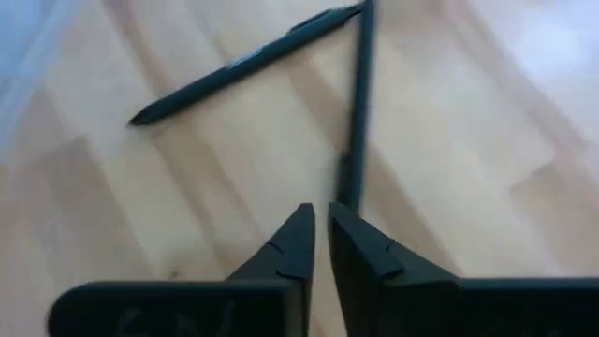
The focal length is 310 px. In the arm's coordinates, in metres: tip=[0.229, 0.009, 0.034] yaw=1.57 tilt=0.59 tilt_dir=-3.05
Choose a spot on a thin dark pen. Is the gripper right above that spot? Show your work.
Thin dark pen: pixel (350, 182)
Where the gripper would land: (323, 225)
Gap right in the image ~ 0.013 m
Gap up in the image ~ 0.021 m
Image right, in the arm's axes = (cos(yaw), sin(yaw)) = (cos(1.57), sin(1.57)) = (0.001, 1.000)
Image up, in the arm's axes = (-sin(yaw), cos(yaw)) = (-1.000, 0.001)
Move = gap right * image right + gap up * image up = 0.013 * (0.001, 1.000) + 0.021 * (-1.000, 0.001) = (-0.021, 0.013) m
Target = tip + move = (0.229, 0.009) + (-0.021, 0.013) = (0.208, 0.022) m
Length of the move = sqrt((-0.021)**2 + 0.013**2) = 0.025 m
Lined up (within 0.02 m)? 0.025 >= 0.02, so no
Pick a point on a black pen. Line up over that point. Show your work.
Black pen: pixel (331, 19)
Where the gripper would land: (323, 225)
Gap right in the image ~ 0.006 m
Gap up in the image ~ 0.118 m
Image right, in the arm's axes = (cos(yaw), sin(yaw)) = (cos(1.57), sin(1.57)) = (0.001, 1.000)
Image up, in the arm's axes = (-sin(yaw), cos(yaw)) = (-1.000, 0.001)
Move = gap right * image right + gap up * image up = 0.006 * (0.001, 1.000) + 0.118 * (-1.000, 0.001) = (-0.118, 0.006) m
Target = tip + move = (0.229, 0.009) + (-0.118, 0.006) = (0.111, 0.015) m
Length of the move = sqrt((-0.118)**2 + 0.006**2) = 0.118 m
Lined up already (within 0.02 m)? 0.118 >= 0.02, so no
